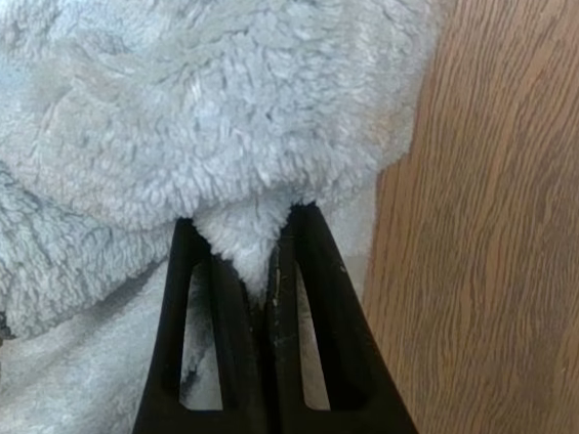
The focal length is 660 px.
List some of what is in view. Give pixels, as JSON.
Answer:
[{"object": "fluffy pale blue cloth", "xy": [151, 62]}]

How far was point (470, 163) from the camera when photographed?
460 millimetres

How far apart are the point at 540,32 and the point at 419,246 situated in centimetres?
15.7

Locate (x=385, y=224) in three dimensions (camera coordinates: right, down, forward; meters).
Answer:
(0.065, 0.006, 0.472)

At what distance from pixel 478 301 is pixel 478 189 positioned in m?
0.09

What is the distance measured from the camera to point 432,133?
449 mm

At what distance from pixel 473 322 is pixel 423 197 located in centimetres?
11.3

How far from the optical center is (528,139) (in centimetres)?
45.9

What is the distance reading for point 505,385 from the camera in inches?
21.32

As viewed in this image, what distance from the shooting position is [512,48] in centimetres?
43.3

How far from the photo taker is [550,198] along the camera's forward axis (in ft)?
1.57

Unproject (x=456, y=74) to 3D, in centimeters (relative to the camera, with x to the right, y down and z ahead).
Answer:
(10.3, -9.0, 43.5)

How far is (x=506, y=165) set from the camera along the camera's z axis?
0.46 metres

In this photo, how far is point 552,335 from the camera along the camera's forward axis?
0.53 metres

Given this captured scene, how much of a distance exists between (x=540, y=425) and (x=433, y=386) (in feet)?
0.34
